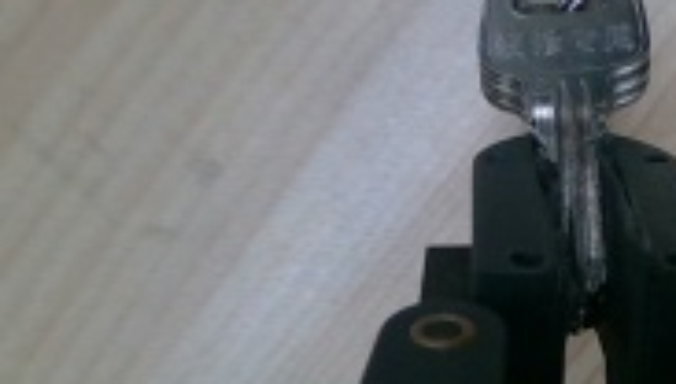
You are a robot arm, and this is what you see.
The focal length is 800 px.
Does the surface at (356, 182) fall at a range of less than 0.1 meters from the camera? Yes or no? No
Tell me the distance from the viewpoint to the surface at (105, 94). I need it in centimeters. Around 17.7 centimeters
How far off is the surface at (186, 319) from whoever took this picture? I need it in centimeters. Around 17.3 centimeters
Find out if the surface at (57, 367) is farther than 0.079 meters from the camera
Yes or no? Yes
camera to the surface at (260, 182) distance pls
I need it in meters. Around 0.168 meters
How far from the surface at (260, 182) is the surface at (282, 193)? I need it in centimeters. Around 0.5 centimeters
